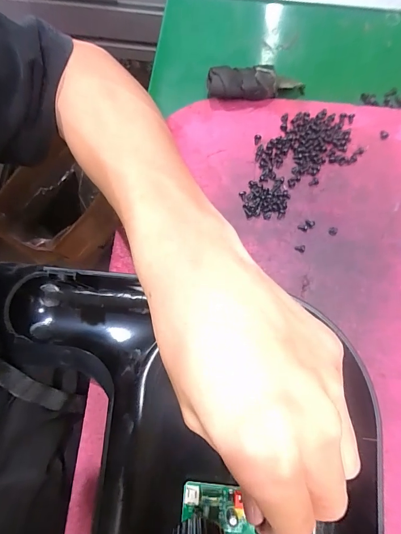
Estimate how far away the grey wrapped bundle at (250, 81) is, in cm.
23.8
